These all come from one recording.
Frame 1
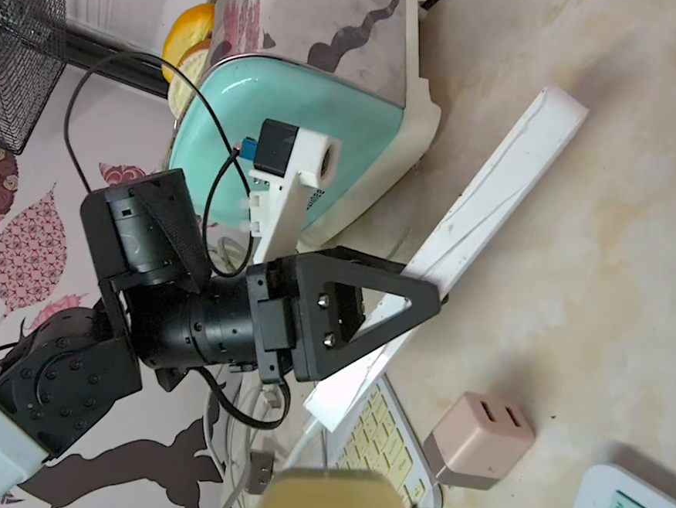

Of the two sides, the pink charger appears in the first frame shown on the right.
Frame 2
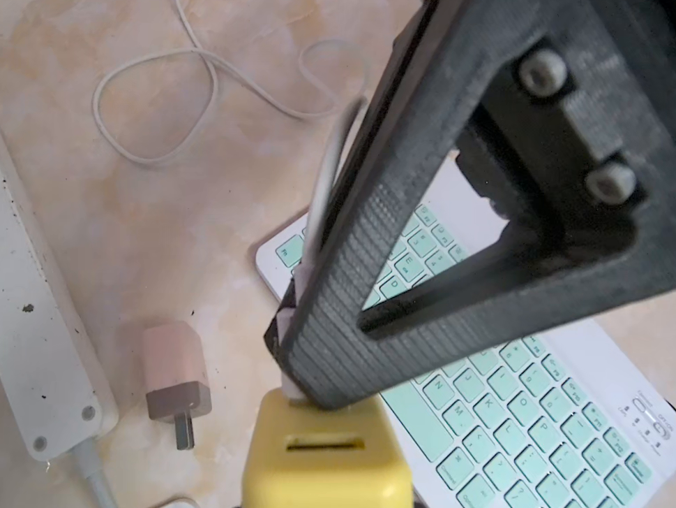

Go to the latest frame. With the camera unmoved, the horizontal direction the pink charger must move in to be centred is right.
